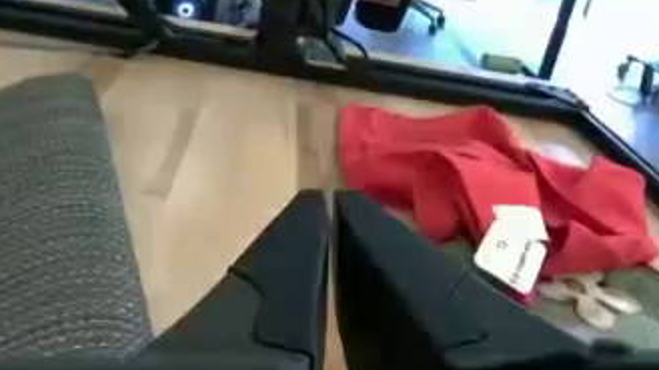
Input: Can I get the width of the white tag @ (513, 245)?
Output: 3.6 centimeters
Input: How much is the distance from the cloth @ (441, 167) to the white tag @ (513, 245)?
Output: 8.3 centimeters
